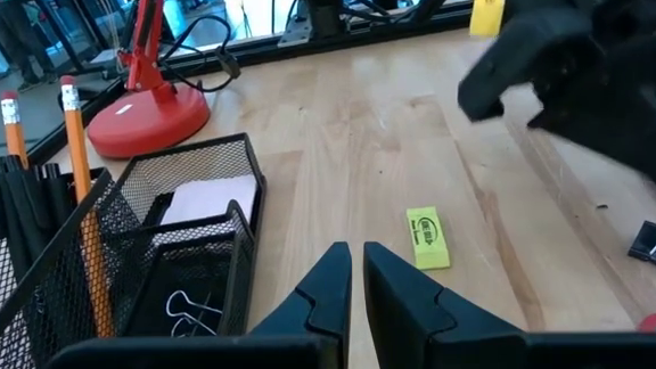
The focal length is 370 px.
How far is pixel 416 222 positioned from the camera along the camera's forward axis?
25.3cm

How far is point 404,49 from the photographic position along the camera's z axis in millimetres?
547

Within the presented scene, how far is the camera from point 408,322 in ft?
0.219

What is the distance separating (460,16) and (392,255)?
56.7 cm

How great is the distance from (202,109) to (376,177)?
0.269 m

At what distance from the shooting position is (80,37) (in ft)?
11.913

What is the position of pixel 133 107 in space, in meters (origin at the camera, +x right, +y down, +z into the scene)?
(-0.255, -0.101, 0.476)

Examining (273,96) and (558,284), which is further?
(273,96)

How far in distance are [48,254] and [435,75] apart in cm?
42.3

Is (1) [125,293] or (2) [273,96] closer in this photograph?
(1) [125,293]

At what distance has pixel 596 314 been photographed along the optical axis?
18.8 centimetres

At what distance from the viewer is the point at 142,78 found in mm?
432

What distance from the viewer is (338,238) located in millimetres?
264

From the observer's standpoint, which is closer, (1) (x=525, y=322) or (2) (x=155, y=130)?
(1) (x=525, y=322)

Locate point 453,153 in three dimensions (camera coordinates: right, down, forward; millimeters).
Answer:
(108, -27, 320)

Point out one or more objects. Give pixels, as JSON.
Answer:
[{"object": "silver wire clip", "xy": [188, 312]}]

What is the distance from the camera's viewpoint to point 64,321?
0.166 meters

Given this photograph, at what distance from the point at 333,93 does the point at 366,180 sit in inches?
7.59
